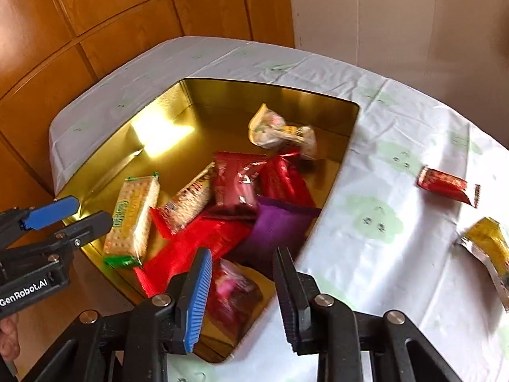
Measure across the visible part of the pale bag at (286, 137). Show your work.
Actual size ~ 8.0 cm
Edge pixels: (250, 119), (316, 152)
Size in pixels = sqrt((316 - 250)**2 + (152 - 119)**2) = 74 px
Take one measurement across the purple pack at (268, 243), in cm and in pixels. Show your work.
Actual size ~ 6.3 cm
Edge pixels: (253, 269), (292, 204)
Size in pixels = sqrt((292 - 253)**2 + (269 - 204)**2) = 76 px
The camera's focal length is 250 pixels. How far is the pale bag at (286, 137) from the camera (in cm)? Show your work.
Depth = focal length * actual size / size in pixels = 250 * 8.0 / 74 = 27.0 cm
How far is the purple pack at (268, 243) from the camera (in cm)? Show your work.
Depth = focal length * actual size / size in pixels = 250 * 6.3 / 76 = 20.7 cm
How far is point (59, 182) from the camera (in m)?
0.35
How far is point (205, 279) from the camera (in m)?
0.10
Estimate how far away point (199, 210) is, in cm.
23.6
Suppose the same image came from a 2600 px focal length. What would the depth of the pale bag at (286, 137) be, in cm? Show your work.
Depth = focal length * actual size / size in pixels = 2600 * 8.0 / 74 = 281.1 cm
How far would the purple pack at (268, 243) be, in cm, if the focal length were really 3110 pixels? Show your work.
Depth = focal length * actual size / size in pixels = 3110 * 6.3 / 76 = 257.8 cm
